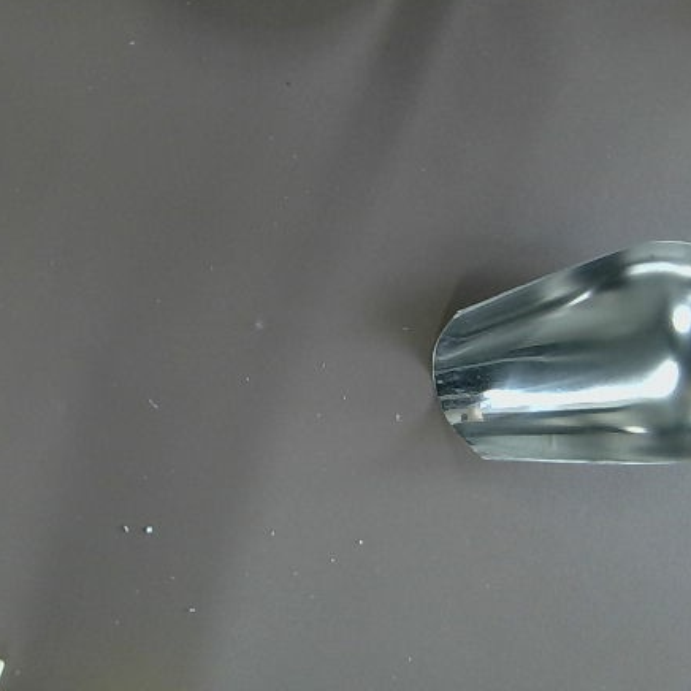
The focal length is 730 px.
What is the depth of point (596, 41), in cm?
35.8
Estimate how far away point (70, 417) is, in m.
0.35
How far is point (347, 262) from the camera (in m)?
0.35
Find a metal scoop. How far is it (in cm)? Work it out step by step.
Location: (609, 357)
Edges: (639, 246), (639, 463)
Size in the image = 463 − 246 = 217 px
Actual size ≈ 9.9 cm
Depth = focal length × actual size / size in the image = 730 × 9.9 / 217 = 33.3 cm
